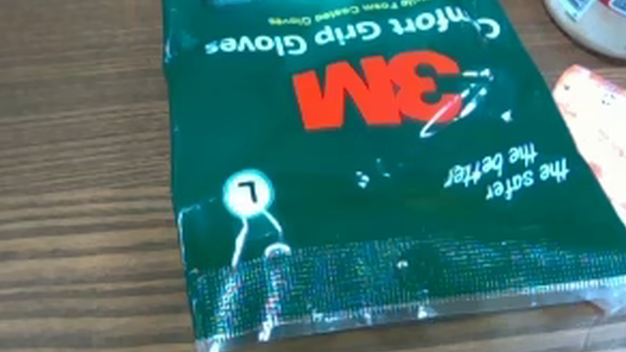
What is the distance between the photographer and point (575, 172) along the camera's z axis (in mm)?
238

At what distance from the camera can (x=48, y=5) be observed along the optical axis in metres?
0.266

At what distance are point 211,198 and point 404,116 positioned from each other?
0.232 feet

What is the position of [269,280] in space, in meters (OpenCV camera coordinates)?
(-0.014, 0.031, 0.208)

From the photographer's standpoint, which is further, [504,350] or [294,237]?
[504,350]

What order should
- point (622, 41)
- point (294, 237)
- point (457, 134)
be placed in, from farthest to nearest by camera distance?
point (622, 41) → point (457, 134) → point (294, 237)

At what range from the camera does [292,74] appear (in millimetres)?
244

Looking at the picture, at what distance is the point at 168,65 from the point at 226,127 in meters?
0.037

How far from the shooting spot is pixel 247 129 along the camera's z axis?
229mm

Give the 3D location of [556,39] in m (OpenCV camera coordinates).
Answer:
(0.104, -0.059, 0.311)

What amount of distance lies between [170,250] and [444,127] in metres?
0.100

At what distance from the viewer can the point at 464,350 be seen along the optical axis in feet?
0.777

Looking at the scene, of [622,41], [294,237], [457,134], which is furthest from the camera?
[622,41]

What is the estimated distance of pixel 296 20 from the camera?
0.854 feet

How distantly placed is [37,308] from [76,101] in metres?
0.078

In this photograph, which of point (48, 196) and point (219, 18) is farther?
point (219, 18)

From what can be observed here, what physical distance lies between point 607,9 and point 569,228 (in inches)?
4.40

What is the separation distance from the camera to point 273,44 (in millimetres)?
252

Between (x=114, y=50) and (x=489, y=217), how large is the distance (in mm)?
150

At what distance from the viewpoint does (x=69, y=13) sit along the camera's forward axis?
26.6 centimetres

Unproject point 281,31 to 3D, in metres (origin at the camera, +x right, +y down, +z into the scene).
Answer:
(-0.012, -0.053, 0.256)

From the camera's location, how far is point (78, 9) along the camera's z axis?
0.268 meters

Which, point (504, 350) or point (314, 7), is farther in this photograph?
point (314, 7)
